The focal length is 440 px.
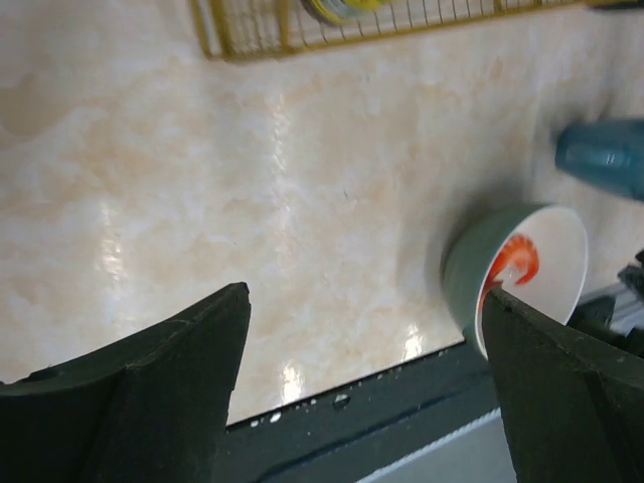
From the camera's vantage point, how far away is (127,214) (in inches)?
10.82

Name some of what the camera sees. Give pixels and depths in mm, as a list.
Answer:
- bowl (465,266): 364 mm

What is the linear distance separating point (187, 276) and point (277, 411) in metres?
0.148

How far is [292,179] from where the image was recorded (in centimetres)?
31.8

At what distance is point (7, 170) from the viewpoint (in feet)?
0.795

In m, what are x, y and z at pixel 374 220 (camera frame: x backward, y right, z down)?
(-0.362, 0.045, -0.017)

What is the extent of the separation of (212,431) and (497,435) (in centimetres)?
54.0

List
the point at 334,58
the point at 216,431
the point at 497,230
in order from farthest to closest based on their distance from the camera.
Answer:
the point at 497,230 → the point at 334,58 → the point at 216,431

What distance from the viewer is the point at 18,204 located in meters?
0.249

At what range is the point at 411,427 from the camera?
0.453 m

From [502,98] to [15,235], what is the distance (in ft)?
1.259

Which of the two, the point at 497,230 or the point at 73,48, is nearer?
the point at 73,48

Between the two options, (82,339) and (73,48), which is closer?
(73,48)

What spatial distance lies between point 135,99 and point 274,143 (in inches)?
3.46

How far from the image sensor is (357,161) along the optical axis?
337mm

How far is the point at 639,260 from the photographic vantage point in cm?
36.0

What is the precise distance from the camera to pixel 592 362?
79 mm

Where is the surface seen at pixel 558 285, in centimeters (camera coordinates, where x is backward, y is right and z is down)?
(-42.4, 24.3, 4.5)
